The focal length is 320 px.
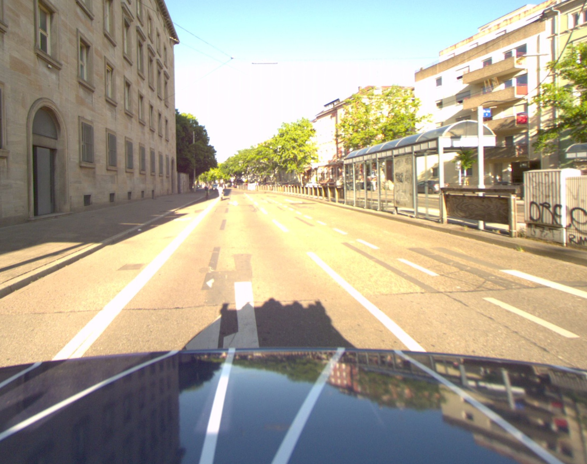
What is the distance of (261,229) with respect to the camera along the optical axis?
11292 mm

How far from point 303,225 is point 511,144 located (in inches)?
1289

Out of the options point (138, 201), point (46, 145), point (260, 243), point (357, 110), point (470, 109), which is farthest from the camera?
point (357, 110)

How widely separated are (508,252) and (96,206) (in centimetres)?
1675

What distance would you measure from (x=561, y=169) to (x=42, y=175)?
1531 inches

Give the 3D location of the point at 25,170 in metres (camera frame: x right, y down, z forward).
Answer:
(-9.49, -2.08, 9.66)

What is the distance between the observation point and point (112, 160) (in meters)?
17.3

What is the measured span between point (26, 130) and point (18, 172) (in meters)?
1.58

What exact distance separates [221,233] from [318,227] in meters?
3.41

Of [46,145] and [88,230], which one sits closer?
[88,230]

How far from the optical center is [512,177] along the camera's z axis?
3617 cm

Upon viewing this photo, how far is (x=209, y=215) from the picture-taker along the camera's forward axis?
16.0m

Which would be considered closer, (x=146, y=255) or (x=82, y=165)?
(x=146, y=255)

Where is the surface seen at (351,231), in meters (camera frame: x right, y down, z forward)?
(1.66, -0.08, 10.82)

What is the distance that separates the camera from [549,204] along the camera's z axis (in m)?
7.32

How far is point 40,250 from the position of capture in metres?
6.98

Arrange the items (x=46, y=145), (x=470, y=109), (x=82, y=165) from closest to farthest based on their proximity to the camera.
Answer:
(x=46, y=145)
(x=82, y=165)
(x=470, y=109)

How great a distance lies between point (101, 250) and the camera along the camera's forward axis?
24.8 feet

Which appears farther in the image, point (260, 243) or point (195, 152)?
point (195, 152)

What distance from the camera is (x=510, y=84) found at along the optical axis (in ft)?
117

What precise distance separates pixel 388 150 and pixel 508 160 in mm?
28319

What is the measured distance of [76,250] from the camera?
718cm

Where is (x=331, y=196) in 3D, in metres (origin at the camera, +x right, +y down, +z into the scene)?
(2.18, -2.34, 21.47)
